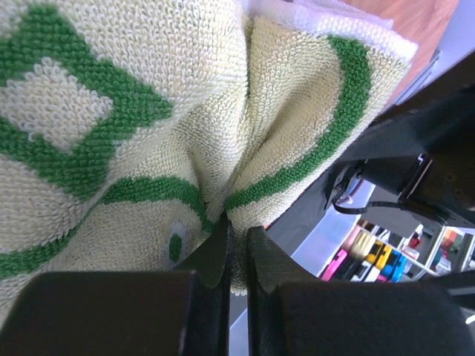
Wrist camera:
### gripper to the cloth near [156, 116]: go left or go right?
left

### I want to know how far the cloth near [156, 116] is from the camera.
7.1 centimeters

